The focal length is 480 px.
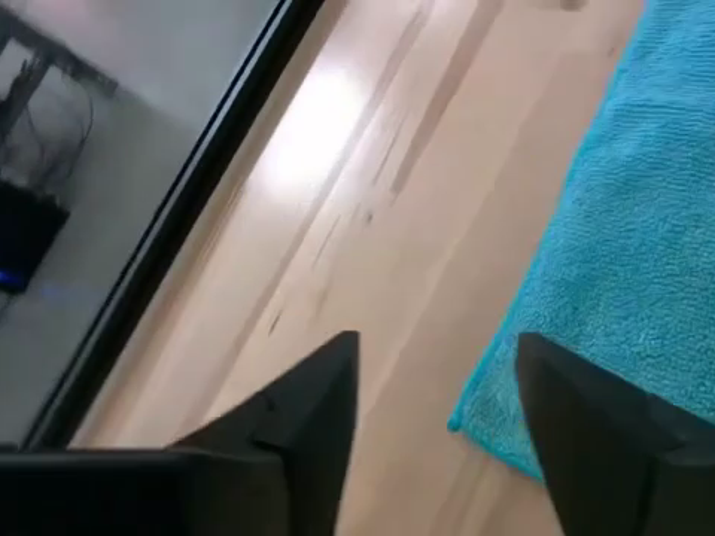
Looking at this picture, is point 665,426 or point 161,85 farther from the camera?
point 161,85

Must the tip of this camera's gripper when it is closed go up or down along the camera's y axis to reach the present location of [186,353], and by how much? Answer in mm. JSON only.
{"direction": "down", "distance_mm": 30}

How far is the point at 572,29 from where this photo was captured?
223 mm

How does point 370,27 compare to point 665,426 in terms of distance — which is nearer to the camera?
point 665,426

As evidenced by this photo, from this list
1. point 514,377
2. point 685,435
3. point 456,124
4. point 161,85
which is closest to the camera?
point 685,435

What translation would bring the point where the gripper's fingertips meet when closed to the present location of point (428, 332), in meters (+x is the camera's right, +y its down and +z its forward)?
(0.011, 0.008, 0.104)

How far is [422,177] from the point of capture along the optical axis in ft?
0.793

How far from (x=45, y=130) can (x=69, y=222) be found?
18.84 inches

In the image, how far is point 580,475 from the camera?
0.073m

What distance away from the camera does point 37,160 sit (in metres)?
2.338

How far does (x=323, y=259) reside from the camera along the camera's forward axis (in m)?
0.259

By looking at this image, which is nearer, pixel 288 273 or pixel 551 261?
pixel 551 261

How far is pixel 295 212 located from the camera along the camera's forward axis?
0.930 ft

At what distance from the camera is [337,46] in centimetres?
31.5

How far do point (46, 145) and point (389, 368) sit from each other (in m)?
2.649

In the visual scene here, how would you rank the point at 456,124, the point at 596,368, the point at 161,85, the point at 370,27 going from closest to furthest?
1. the point at 596,368
2. the point at 456,124
3. the point at 370,27
4. the point at 161,85

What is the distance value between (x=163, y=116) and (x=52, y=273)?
2.673 feet

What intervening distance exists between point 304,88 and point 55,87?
8.408 feet

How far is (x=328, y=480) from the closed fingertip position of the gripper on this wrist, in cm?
4.2

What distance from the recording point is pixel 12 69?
2.259 m

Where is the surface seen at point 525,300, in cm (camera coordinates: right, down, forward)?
(6.8, 1.3, 19.0)

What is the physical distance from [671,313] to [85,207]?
2.443m

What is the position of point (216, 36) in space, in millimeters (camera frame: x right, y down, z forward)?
(-593, -986, 2115)

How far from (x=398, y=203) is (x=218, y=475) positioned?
0.701 feet

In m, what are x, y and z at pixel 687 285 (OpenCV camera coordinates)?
(0.116, 0.006, 0.158)

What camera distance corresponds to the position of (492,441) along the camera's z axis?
17.9 centimetres

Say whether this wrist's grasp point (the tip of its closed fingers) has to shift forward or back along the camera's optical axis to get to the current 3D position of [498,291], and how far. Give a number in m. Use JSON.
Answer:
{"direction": "forward", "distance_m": 0.092}
